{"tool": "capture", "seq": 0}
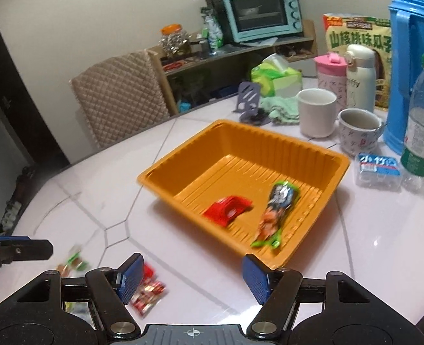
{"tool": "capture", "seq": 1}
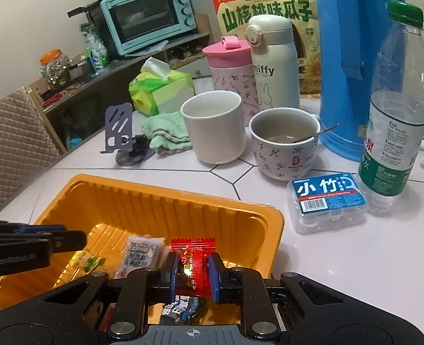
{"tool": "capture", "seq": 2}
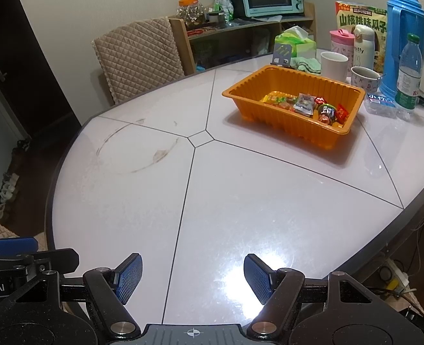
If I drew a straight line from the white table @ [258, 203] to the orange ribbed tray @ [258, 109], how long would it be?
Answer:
0.212 m
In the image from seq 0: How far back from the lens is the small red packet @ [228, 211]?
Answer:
0.355 m
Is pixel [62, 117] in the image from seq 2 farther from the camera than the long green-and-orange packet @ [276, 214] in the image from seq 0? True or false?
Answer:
true
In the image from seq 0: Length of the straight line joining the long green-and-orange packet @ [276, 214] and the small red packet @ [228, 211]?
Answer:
0.074 m
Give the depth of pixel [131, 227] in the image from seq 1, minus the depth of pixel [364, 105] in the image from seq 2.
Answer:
-0.250 m
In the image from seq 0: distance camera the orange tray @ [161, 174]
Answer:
0.411 m
